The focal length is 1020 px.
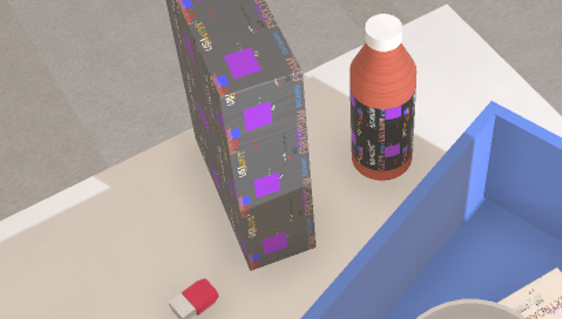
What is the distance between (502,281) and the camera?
0.867 metres

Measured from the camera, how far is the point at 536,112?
0.979 metres

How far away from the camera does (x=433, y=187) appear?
31.12 inches

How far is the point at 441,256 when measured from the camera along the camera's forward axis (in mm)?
886

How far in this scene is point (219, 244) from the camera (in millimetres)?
914

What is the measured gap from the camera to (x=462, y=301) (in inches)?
28.85

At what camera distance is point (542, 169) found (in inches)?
32.90
